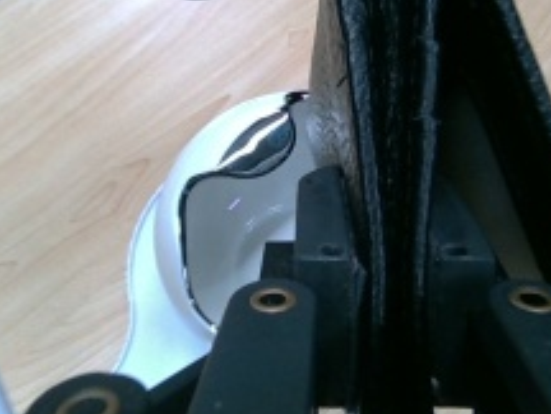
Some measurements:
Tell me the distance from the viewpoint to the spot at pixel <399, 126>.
8.5 cm
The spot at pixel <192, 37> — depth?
41.0 cm
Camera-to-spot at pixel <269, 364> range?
6.2 cm
